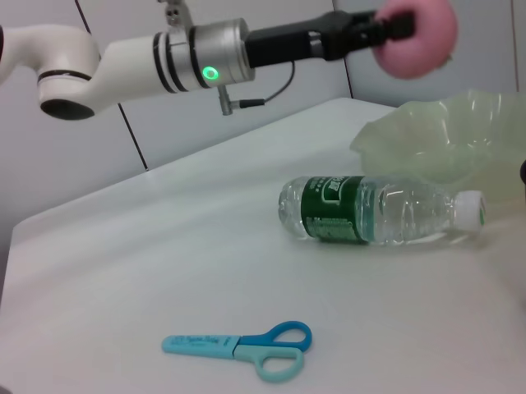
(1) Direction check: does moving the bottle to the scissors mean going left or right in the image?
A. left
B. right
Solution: A
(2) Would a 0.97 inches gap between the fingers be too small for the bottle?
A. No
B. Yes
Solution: B
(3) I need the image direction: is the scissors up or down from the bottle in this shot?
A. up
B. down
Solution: B
